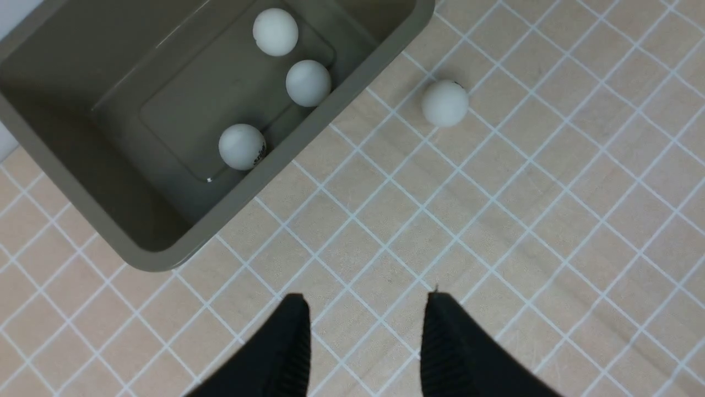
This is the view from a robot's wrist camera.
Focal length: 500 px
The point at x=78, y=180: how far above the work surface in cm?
Around 9.0 centimetres

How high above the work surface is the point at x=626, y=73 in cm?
Around 0.0 centimetres

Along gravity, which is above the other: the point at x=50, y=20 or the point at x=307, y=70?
The point at x=50, y=20

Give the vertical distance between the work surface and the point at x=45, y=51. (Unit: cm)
Around 8.7 centimetres

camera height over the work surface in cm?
Around 43.6 centimetres

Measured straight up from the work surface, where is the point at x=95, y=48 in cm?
Around 6.1 centimetres

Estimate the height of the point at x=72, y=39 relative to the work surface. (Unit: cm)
Around 8.1 centimetres

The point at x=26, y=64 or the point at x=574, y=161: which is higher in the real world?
The point at x=26, y=64

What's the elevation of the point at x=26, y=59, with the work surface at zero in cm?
Around 9.1 centimetres

